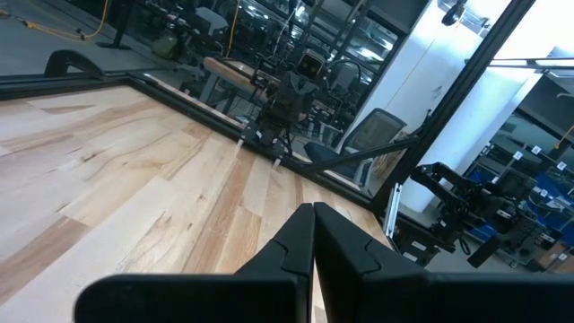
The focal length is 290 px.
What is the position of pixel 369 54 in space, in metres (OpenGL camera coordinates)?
(1.046, 1.422, -3.742)

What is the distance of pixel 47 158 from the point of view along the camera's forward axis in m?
0.35

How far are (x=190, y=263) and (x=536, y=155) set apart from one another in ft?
14.65

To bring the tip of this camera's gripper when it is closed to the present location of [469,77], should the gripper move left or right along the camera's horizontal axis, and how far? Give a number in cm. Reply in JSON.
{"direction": "right", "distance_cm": 42.4}

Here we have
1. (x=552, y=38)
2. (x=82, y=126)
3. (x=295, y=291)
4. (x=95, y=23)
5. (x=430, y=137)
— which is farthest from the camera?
(x=95, y=23)

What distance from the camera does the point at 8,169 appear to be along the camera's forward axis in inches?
12.00

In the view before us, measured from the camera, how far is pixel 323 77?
60.6cm

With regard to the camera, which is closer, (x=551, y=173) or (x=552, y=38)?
(x=552, y=38)

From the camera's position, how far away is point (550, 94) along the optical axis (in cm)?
339.9

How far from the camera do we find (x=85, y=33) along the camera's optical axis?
3811 millimetres

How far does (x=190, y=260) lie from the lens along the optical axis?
324 mm

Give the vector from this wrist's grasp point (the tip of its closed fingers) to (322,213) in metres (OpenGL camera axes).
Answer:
(0.001, 0.003, 0.016)

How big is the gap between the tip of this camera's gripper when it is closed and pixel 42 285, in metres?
0.25

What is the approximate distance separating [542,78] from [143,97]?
14.319ft

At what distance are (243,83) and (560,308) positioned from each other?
81.94 inches

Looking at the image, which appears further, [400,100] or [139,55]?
[139,55]

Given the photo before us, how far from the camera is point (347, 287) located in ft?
0.21

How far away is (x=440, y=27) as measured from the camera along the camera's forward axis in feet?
11.69

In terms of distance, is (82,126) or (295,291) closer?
(295,291)

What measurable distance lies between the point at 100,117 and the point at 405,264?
0.57m

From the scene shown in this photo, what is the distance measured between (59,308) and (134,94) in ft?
1.84

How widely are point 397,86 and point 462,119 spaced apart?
0.88m

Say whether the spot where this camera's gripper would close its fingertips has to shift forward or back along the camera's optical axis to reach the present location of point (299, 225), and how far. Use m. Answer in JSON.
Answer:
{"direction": "back", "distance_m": 0.026}

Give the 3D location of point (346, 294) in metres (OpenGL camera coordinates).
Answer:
(0.013, -0.030, -0.067)

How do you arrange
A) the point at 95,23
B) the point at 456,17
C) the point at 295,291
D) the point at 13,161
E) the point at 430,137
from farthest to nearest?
the point at 95,23
the point at 456,17
the point at 430,137
the point at 13,161
the point at 295,291

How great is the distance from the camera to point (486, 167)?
11.928 feet

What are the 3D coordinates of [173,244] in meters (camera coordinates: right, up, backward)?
(-0.132, -0.092, -0.331)
